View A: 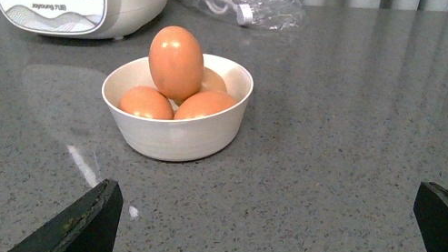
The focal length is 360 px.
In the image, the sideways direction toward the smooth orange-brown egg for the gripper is left.
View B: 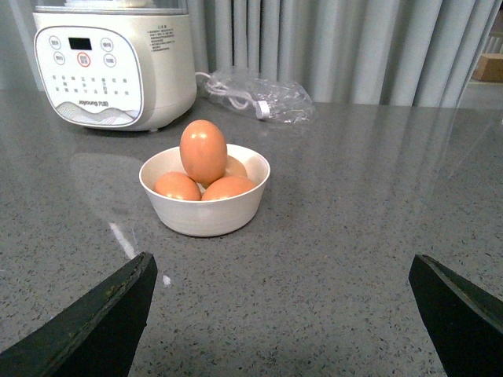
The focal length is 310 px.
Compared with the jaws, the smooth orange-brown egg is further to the left in the image.
